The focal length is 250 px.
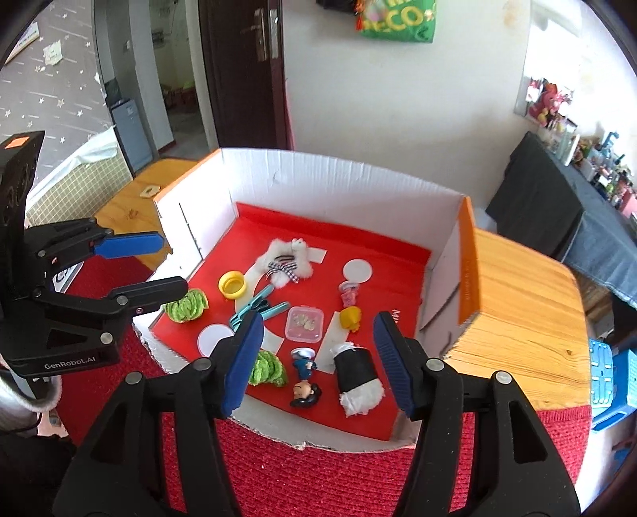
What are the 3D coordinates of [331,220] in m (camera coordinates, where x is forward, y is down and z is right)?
(0.285, -0.039, 0.017)

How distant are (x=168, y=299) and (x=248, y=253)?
0.16 metres

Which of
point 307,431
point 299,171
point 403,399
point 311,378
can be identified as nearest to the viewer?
point 403,399

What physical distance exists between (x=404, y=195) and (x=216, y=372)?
0.22m

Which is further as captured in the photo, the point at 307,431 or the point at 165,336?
the point at 165,336

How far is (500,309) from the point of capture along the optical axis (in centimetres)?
23.9

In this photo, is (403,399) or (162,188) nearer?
(403,399)

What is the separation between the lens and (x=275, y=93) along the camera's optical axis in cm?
90.9

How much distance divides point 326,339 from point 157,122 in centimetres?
290.9

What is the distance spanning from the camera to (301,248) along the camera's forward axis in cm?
27.6

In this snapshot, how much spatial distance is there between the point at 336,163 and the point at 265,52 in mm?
942

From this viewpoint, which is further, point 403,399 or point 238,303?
point 238,303

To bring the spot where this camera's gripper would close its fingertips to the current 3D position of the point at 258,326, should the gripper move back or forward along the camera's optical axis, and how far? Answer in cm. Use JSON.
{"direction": "back", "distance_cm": 2.1}

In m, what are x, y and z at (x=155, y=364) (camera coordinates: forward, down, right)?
(0.199, 0.117, -0.169)

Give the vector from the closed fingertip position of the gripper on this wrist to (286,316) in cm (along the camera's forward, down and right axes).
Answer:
(11.1, 2.7, -3.2)

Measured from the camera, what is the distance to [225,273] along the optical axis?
0.901 feet

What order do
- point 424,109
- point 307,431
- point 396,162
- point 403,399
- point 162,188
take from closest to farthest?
point 403,399
point 307,431
point 162,188
point 424,109
point 396,162

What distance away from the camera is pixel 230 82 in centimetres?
106.2

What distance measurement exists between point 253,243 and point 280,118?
0.94 m

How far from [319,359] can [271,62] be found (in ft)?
3.56

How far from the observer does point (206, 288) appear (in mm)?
259

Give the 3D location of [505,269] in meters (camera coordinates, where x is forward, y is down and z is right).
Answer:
(0.278, 0.024, 0.273)

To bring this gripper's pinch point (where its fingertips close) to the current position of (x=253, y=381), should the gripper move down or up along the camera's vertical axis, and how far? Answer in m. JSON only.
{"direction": "down", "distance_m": 0.066}

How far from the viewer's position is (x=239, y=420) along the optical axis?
134 millimetres

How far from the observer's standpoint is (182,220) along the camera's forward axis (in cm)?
23.9

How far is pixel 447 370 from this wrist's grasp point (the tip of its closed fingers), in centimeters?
7.5

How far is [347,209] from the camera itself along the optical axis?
268 millimetres
